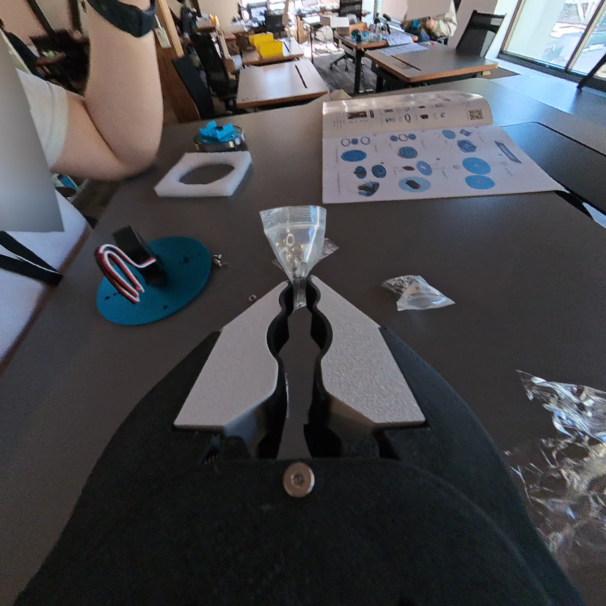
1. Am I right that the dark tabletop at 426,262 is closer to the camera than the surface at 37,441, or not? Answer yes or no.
No.
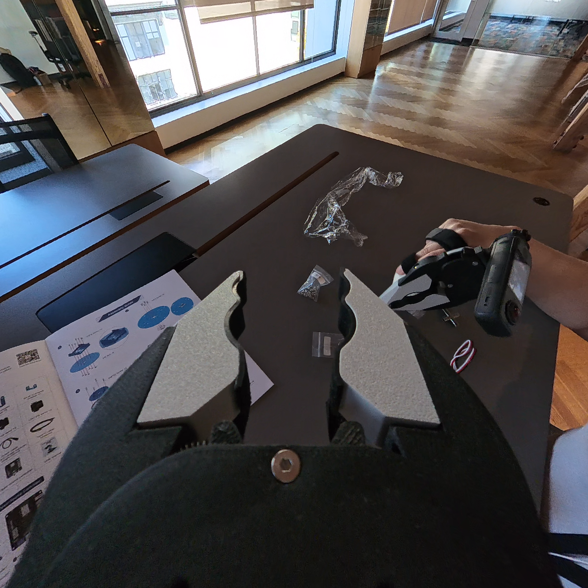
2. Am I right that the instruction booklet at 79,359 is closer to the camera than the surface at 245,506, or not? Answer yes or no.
No.
